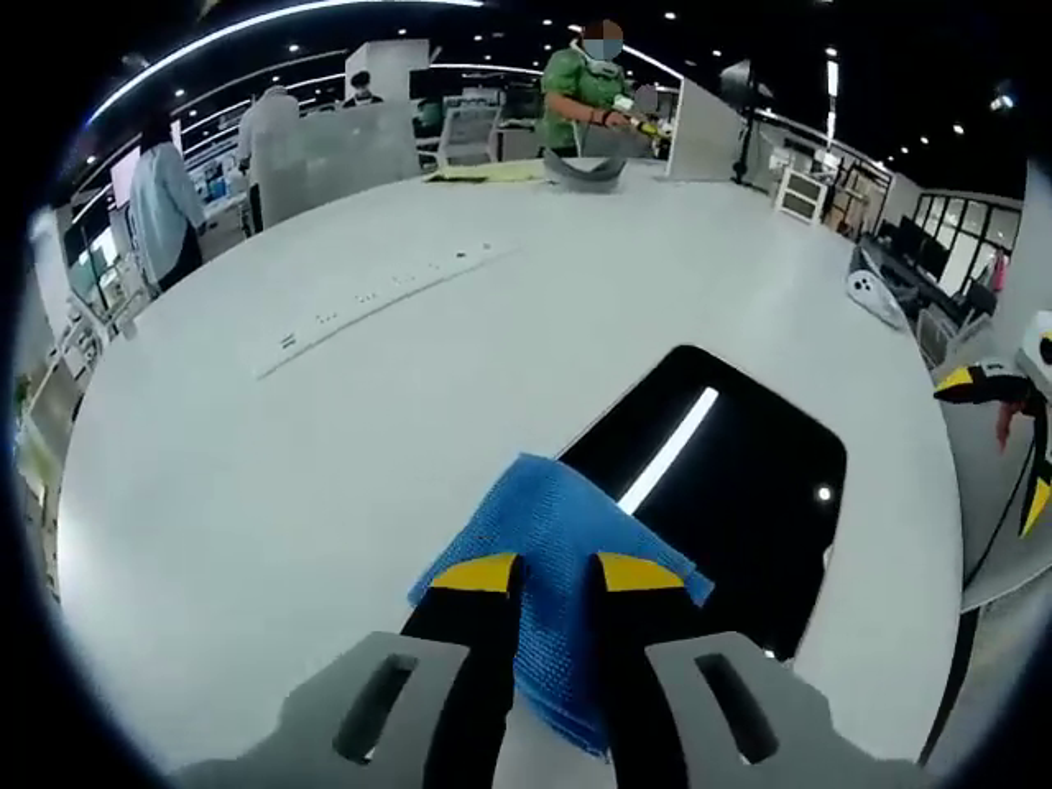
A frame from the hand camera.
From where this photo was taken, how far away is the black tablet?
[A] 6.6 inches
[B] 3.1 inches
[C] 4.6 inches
[A]

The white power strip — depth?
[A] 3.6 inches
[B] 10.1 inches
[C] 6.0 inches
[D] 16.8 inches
[B]

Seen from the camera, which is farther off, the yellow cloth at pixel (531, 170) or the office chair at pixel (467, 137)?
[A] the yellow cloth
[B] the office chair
[B]

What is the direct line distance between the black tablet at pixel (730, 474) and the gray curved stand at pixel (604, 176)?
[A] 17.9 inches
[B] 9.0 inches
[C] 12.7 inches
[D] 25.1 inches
[D]

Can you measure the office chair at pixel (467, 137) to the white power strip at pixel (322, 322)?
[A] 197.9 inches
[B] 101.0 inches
[B]

